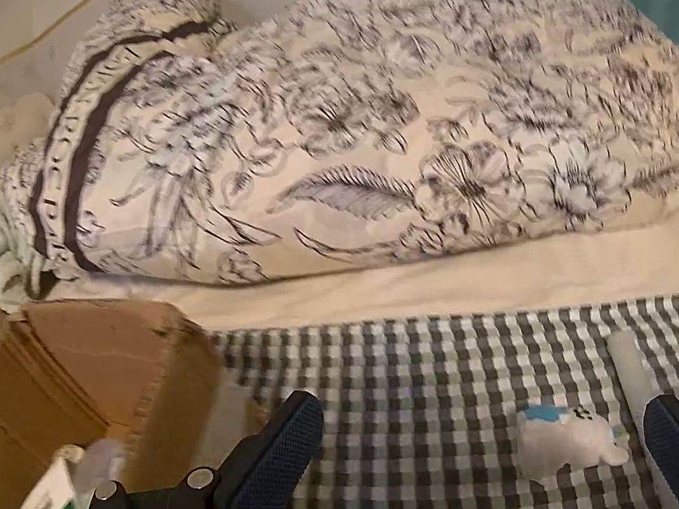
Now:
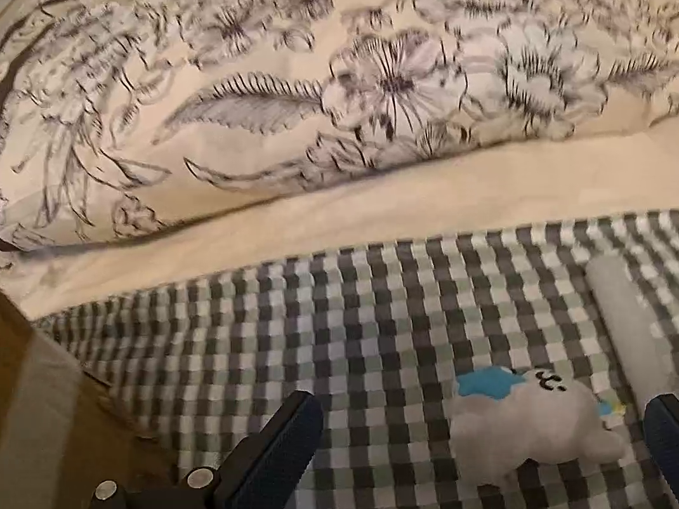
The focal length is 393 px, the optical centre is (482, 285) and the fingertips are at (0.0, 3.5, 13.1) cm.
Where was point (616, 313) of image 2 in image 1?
[627, 372]
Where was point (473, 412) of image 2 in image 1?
[536, 430]
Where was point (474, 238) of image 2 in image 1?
[529, 315]
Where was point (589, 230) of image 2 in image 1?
[611, 311]
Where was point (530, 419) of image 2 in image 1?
[571, 436]
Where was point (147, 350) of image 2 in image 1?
[260, 380]
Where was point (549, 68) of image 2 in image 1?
[587, 178]
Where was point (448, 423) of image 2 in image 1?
[511, 442]
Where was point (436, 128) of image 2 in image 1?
[500, 226]
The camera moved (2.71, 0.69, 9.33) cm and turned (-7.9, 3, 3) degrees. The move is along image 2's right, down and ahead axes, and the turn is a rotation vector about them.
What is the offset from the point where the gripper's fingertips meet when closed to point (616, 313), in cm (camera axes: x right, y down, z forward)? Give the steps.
Match in image 1: (627, 372)
Lens distortion: too large to triangulate
Estimated depth ≈ 20.2 cm
Right of the camera ≈ 7.2 cm
Down from the camera ≈ 1.5 cm
From the fingertips = (right, down, depth) − fingertips = (7.2, 1.5, 20.2) − (0.0, 3.5, 13.1) = (7.2, -2.0, 7.1) cm
Between the fingers? no
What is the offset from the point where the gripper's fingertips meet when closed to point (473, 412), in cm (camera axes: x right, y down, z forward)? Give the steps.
Match in image 1: (536, 430)
Lens distortion: too large to triangulate
Estimated depth ≈ 13.8 cm
Right of the camera = (x − centre x) × depth ÷ focal length = (473 − 482) × 13.8 ÷ 393 = -0.3 cm
Down from the camera = (y − centre y) × depth ÷ focal length = (412 − 285) × 13.8 ÷ 393 = 4.5 cm
From the fingertips = (right, down, depth) − fingertips = (-0.3, 4.5, 13.8) − (0.0, 3.5, 13.1) = (-0.3, 1.0, 0.7) cm
Between the fingers? maybe
